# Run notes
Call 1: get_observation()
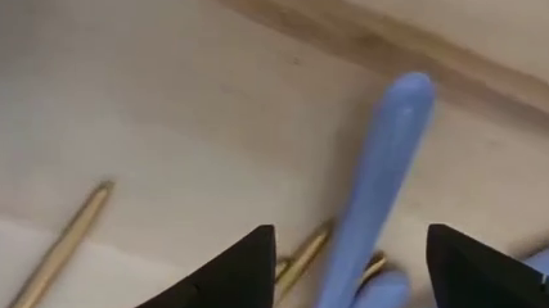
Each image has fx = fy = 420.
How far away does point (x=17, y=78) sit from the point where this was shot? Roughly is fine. 11 centimeters from the camera.
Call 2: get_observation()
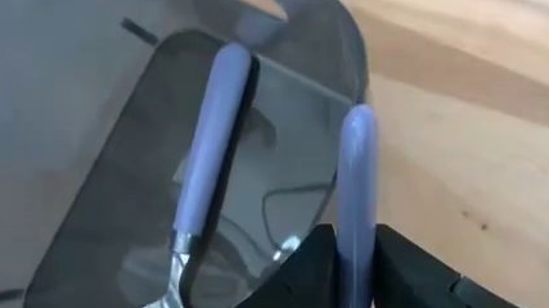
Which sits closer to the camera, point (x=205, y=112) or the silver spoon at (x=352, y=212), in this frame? The silver spoon at (x=352, y=212) is in front.
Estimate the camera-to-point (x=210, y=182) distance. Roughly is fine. I'd estimate 18 centimeters.
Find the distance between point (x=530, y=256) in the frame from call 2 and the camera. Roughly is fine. The camera is 14 centimeters from point (x=530, y=256) in the frame from call 2.
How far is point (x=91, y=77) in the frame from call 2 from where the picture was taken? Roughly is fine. Roughly 20 centimeters from the viewpoint.
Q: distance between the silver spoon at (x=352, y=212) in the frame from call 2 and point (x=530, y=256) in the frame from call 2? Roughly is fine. About 9 centimeters.
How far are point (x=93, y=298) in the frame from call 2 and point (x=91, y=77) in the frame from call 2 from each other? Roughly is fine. Around 10 centimeters.
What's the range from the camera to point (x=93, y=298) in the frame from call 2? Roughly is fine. Maybe 20 centimeters.
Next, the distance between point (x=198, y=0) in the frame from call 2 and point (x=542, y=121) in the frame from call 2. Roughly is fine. About 16 centimeters, straight-line.
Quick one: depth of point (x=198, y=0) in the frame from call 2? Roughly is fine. About 20 centimeters.
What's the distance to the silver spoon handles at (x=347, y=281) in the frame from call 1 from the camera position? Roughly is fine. Estimated at 13 centimeters.
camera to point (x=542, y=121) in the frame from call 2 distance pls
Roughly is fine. Looks like 15 centimeters.
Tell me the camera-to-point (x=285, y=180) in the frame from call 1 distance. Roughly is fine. About 12 centimeters.
